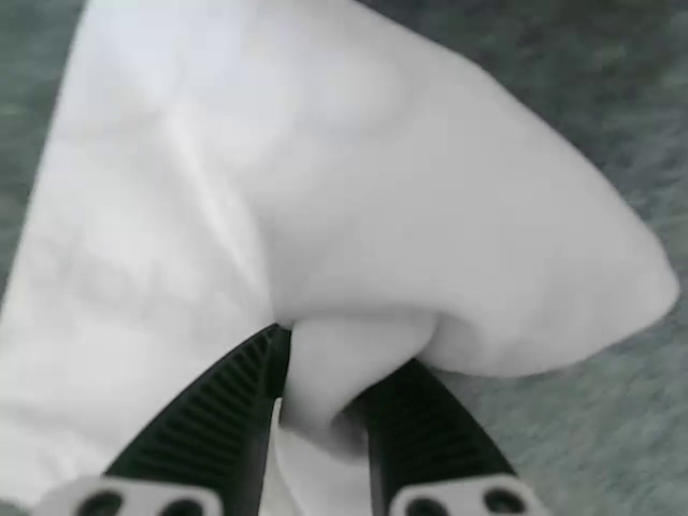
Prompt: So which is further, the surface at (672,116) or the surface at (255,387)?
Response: the surface at (672,116)

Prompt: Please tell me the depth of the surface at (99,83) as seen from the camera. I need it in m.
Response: 0.123 m

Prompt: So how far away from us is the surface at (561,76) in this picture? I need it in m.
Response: 0.134 m

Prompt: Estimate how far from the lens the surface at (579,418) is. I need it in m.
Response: 0.174 m

